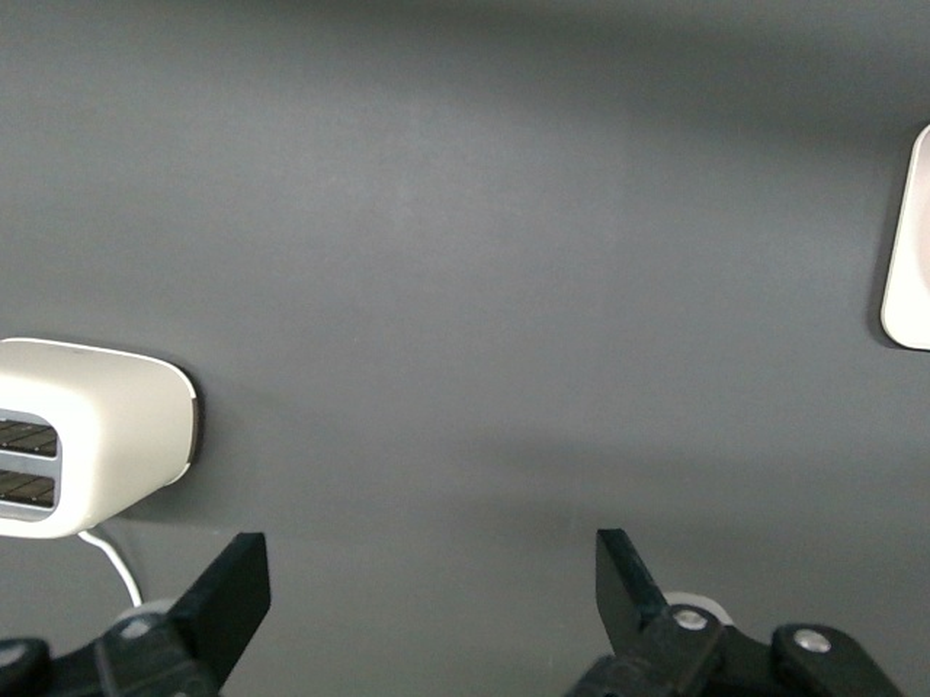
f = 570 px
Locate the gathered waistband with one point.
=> No gathered waistband in this image
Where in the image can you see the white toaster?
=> <87, 436>
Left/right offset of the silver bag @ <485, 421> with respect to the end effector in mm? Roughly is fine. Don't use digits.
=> Not in view
